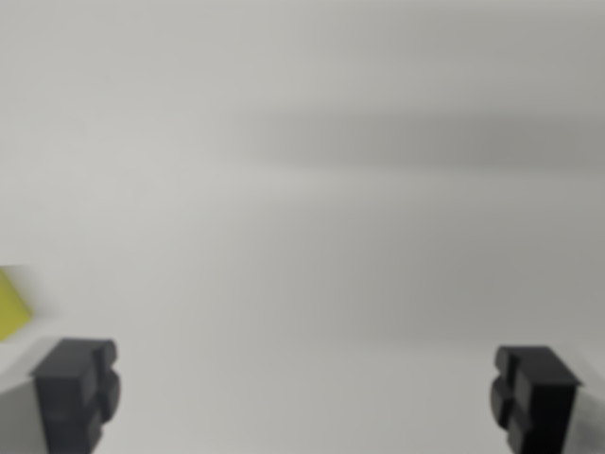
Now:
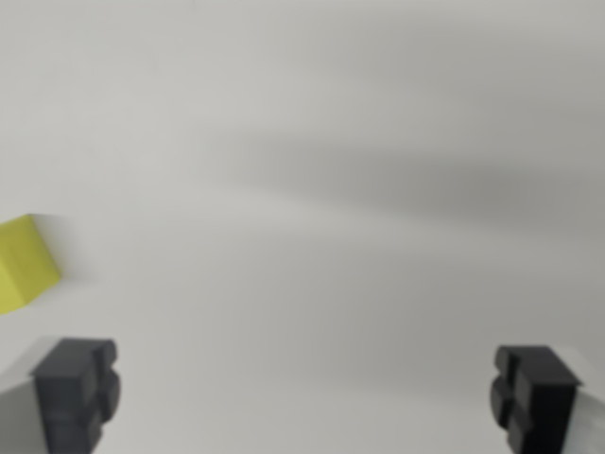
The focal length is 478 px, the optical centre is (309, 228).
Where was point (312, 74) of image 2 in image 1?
[212, 121]
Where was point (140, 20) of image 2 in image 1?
[65, 98]
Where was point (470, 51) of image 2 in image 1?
[339, 84]
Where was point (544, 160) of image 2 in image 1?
[419, 164]
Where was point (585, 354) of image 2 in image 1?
[488, 323]
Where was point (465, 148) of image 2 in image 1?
[351, 163]
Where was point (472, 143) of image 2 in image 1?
[355, 159]
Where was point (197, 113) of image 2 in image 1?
[123, 166]
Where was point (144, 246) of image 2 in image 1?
[96, 281]
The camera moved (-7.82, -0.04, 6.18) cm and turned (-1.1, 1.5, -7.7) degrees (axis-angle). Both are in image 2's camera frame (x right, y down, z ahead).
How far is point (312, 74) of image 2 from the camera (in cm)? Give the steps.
Match in image 1: (212, 121)
Lens distortion: small
Without the rotation = (212, 121) rotated by (1.1, -1.5, 7.7) degrees = (214, 98)
Disparity in x = 214 − 312 = -98 px
Pixels from centre = 214 − 309 = -95 px
Depth = (focal length × move right − pixels from centre × move ahead) / disparity = (478 × (-7.82) − (-95) × 6.18) / (-98) = (-3737.96 − (-587.1)) / (-98) = -3150.86 / (-98) = 32.2 cm
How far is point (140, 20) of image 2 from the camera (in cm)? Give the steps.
Match in image 1: (65, 98)
Lens distortion: small
Without the rotation = (65, 98) rotated by (1.1, -1.5, 7.7) degrees = (68, 53)
Disparity in x = 68 − 140 = -72 px
Pixels from centre = 68 − 309 = -241 px
Depth = (focal length × move right − pixels from centre × move ahead) / disparity = (478 × (-7.82) − (-241) × 6.18) / (-72) = (-3737.96 − (-1489.38)) / (-72) = -2248.58 / (-72) = 31.2 cm
